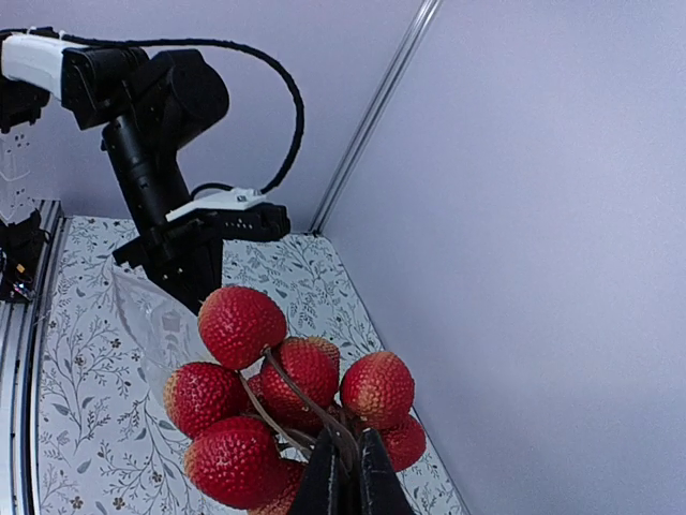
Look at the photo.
Which object, the surface at (498, 29) or the surface at (572, 324), has more distance to the camera? Answer: surface at (498, 29)
depth from camera for the surface at (490, 351)
(Unit: centimeters) Answer: 59.9
depth of the surface at (265, 50)
(Unit: centimeters) Answer: 68.5
Can you tell how far the surface at (549, 364) is from the camera? (Unit: centimeters) Answer: 50.1
Is it more than 100 cm from the camera to the surface at (430, 69)? Answer: No.
Tell me the distance from the viewpoint to the surface at (325, 68). (Unit: centimeters) Answer: 76.9
